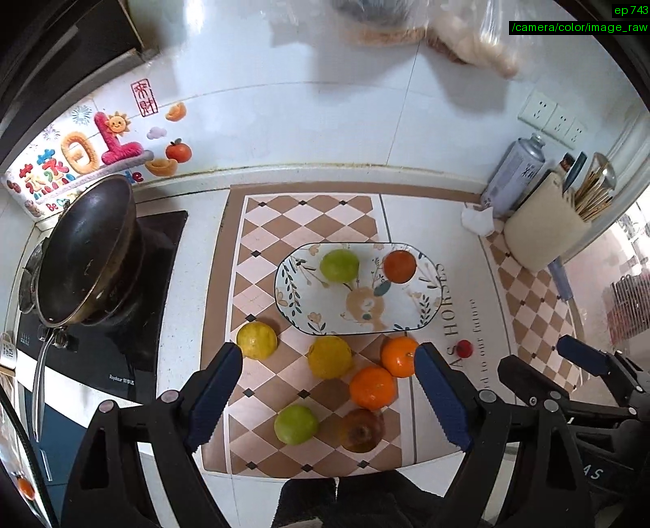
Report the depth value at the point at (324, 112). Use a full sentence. From the lens, the point at (324, 112) is about 14.9 in away.
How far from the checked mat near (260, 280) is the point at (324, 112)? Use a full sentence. Between the point at (324, 112) and the checked mat near (260, 280), the distance is 12.8 in.
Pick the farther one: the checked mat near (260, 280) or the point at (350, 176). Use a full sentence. Between the checked mat near (260, 280) and the point at (350, 176), the object deeper in the scene is the point at (350, 176).
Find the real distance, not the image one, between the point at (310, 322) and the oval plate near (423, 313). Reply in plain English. Straight-line distance, the point at (310, 322) to the oval plate near (423, 313): 7.3 in.
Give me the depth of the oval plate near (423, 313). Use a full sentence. The oval plate near (423, 313) sits 15.3 in from the camera.
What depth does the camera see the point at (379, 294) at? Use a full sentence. The scene depth at the point at (379, 294) is 16.2 in.
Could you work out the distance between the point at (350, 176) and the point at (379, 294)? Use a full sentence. In the real scene, the point at (350, 176) and the point at (379, 294) are separated by 10.8 in, point to point.
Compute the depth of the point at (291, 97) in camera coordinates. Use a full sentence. From the viewpoint of this photo, the point at (291, 97) is 13.6 in away.
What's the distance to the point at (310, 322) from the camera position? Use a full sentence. The z-distance from the camera to the point at (310, 322) is 14.9 in.
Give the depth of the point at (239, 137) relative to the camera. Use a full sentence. The point at (239, 137) is at a depth of 16.2 in.
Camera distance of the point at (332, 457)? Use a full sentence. The camera sees the point at (332, 457) at a depth of 11.8 in.
